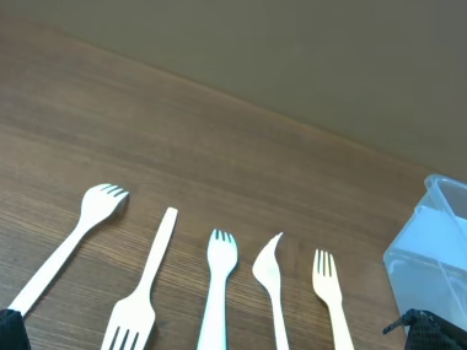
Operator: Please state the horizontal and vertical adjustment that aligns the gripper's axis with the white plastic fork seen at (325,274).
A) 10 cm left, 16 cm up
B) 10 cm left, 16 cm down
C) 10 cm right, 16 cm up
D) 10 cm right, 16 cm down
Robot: D)
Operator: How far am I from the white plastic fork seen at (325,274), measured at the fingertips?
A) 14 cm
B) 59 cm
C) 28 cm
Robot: C)
